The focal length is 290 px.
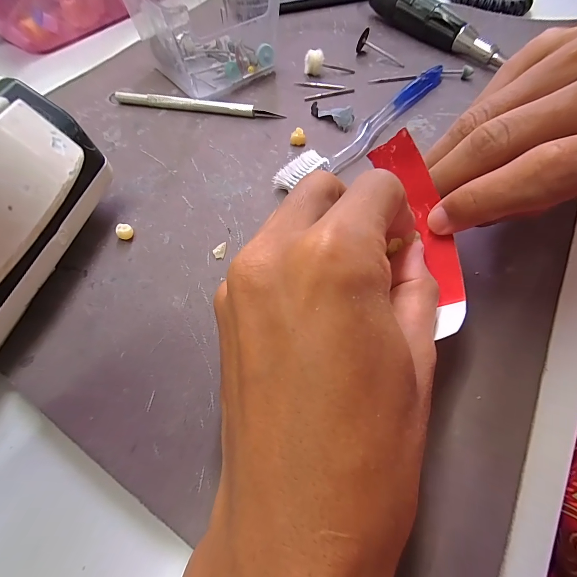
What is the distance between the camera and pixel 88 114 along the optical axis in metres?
0.232

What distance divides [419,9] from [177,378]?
36.4cm

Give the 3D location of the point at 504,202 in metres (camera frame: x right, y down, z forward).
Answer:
(0.077, -0.031, 0.102)

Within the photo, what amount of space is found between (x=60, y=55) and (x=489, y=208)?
41.3cm

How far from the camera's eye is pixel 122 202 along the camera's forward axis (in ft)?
0.614

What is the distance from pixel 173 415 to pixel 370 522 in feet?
0.305

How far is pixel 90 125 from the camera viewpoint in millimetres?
225

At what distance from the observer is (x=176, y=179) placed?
0.646ft

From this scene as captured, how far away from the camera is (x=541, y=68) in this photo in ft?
0.366

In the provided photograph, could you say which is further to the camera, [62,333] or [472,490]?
[62,333]

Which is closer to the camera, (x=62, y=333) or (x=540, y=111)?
(x=540, y=111)

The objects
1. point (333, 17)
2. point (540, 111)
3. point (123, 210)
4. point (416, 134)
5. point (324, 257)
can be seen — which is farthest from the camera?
point (333, 17)

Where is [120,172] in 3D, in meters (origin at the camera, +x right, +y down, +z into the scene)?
(-0.116, -0.081, 0.199)

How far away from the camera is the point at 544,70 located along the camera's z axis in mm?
111

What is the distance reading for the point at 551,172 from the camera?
0.302 feet

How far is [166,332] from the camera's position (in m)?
0.146

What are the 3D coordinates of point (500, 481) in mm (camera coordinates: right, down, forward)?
(85, 77, 115)

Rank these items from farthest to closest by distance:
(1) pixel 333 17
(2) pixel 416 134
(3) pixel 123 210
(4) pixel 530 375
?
(1) pixel 333 17, (2) pixel 416 134, (3) pixel 123 210, (4) pixel 530 375

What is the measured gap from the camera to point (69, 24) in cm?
28.4

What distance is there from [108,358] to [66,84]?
265 mm

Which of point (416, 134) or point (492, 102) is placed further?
point (416, 134)

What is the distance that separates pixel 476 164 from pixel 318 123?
143mm

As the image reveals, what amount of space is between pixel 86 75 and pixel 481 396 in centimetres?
38.4
